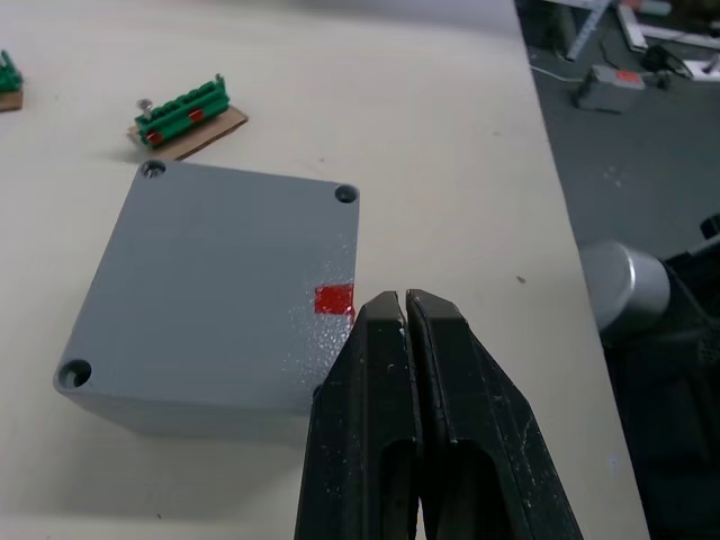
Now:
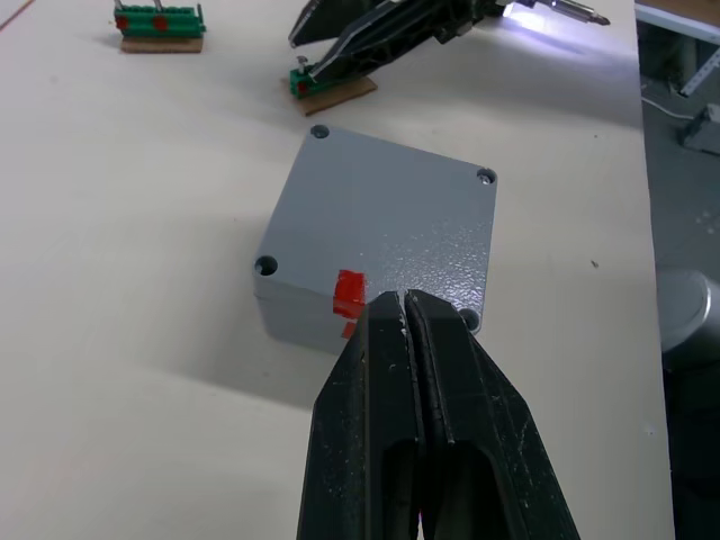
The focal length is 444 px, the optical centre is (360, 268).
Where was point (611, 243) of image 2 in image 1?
[531, 249]
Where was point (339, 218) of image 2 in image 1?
[192, 324]
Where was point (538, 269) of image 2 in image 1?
[460, 298]
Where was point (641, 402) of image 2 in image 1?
[595, 426]
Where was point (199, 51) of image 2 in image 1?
[20, 107]
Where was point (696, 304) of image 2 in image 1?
[622, 275]
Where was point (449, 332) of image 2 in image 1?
on the gripper
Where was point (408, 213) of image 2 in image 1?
[283, 294]
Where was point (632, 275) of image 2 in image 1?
[559, 280]
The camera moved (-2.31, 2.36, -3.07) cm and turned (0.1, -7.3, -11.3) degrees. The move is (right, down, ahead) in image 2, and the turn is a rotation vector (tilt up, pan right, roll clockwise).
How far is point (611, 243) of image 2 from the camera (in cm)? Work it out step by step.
Match in image 1: (531, 249)
Lens distortion: small
Without the rotation = (531, 249) rotated by (-0.1, 7.3, 11.3) degrees = (600, 290)
Shift in y = 290 - 243 = 47 px
Pixels from centre = 290 - 268 = 22 px
Depth = (focal length * move down - pixels from centre * move ahead) / shift = (444 * 2.36 - 22 * (-3.07)) / 47 = (1047.84 - (-67.54)) / 47 = 1115.38 / 47 = 23.7 cm
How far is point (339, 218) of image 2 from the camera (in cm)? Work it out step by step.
Match in image 1: (192, 324)
Lens distortion: small
Without the rotation = (192, 324) rotated by (-0.1, 7.3, 11.3) degrees = (246, 295)
Shift in x = 246 - 339 = -93 px
Pixels from centre = 246 - 360 = -114 px
Depth = (focal length * move right - pixels from centre * move ahead) / shift = (444 * (-2.31) - (-114) * (-3.07)) / (-93) = (-1025.64 - 349.98) / (-93) = -1375.62 / (-93) = 14.8 cm
